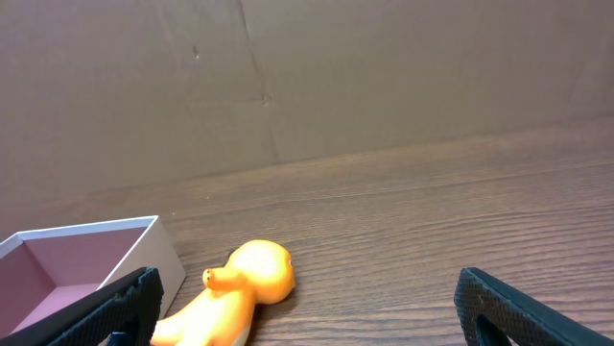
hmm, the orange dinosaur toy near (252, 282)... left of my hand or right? Left.
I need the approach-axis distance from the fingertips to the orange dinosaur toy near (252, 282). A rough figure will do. Approximately 0.15 m.
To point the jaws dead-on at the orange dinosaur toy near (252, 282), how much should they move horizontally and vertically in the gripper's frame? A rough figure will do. Left 0.05 m, down 0.15 m.
